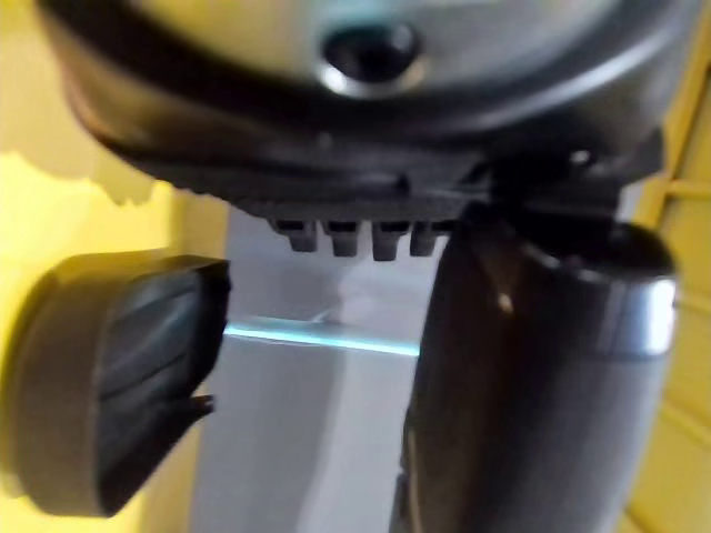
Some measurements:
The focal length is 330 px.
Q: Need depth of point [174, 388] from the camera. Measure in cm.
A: about 24.5 cm
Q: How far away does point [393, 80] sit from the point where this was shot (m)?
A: about 0.045 m
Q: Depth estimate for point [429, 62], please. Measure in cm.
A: about 4.3 cm
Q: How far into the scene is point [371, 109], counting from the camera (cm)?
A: about 4.6 cm
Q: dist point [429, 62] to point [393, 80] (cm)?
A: about 0.5 cm
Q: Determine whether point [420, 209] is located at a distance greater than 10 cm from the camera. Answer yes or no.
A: no
